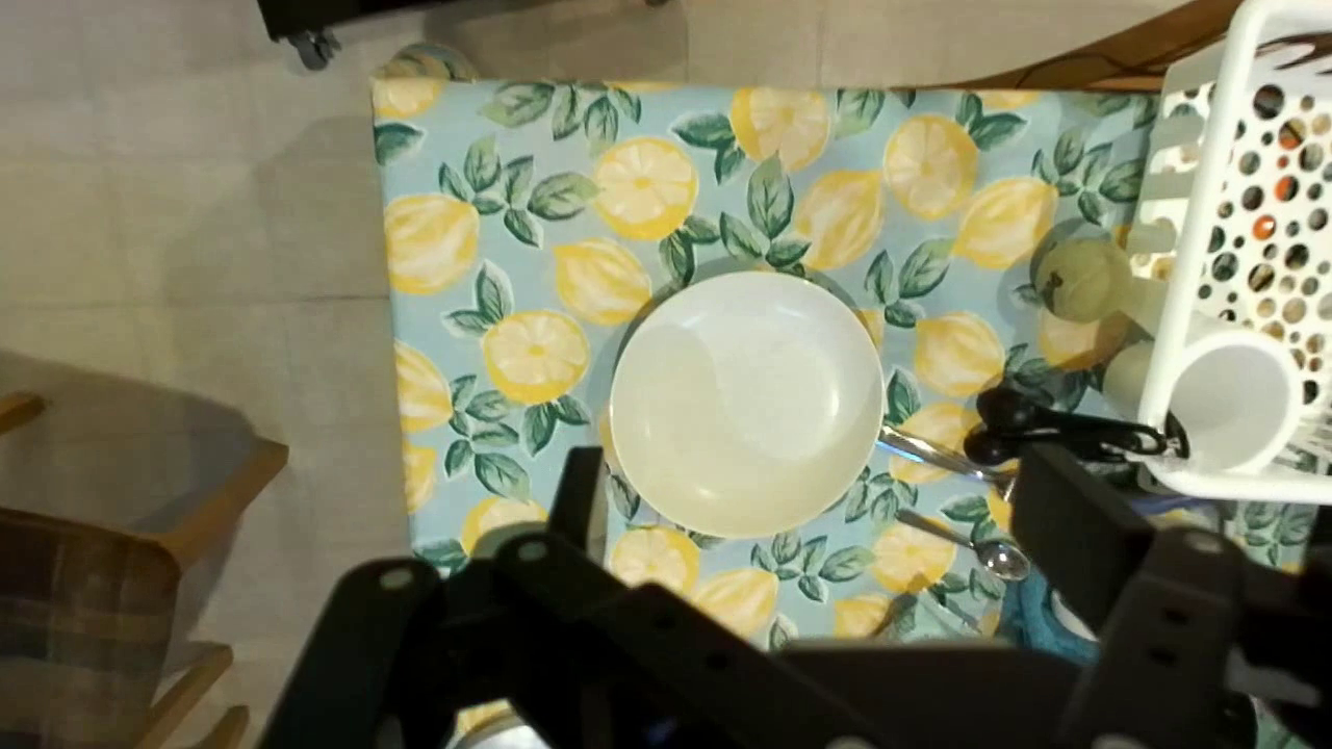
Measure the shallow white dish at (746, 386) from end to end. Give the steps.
Physical size ≈ 21.1 cm
Endpoints: (713, 534), (778, 273)
Size in pixels = √((778 − 713)² + (534 − 273)²) = 269 px
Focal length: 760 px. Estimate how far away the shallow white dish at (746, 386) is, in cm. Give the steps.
Distance from the camera = focal length × physical size ÷ size in pixels = 760 × 21.1 ÷ 269 = 59.6 cm
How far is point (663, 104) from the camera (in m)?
0.55
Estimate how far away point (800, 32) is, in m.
1.27
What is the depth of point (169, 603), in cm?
92.5
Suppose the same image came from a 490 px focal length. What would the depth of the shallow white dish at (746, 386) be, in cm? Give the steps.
Distance from the camera = focal length × physical size ÷ size in pixels = 490 × 21.1 ÷ 269 = 38.4 cm
